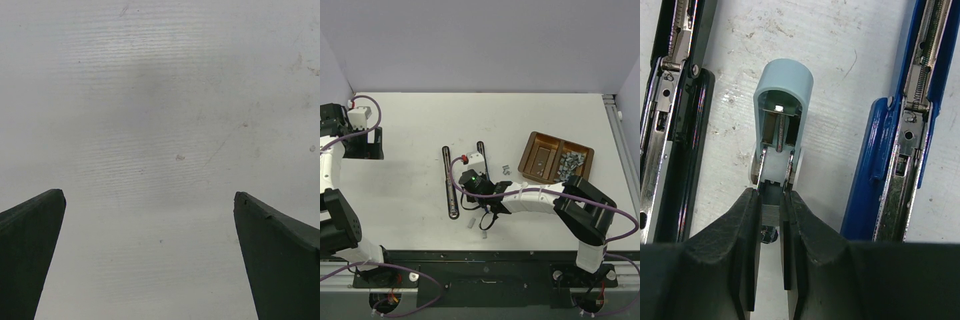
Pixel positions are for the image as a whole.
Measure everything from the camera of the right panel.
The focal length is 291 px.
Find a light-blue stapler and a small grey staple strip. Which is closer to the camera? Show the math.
Light-blue stapler: at (783, 100), depth ≈ 11.6 cm
Small grey staple strip: at (770, 215), depth ≈ 15.9 cm
Comparison: 11.6 < 15.9
Answer: light-blue stapler
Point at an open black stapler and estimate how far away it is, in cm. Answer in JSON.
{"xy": [671, 126], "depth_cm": 15.5}
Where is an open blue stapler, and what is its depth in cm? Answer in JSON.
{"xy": [909, 126], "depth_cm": 14.7}
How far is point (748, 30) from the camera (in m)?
0.180
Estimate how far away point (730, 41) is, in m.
0.181
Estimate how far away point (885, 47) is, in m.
0.173
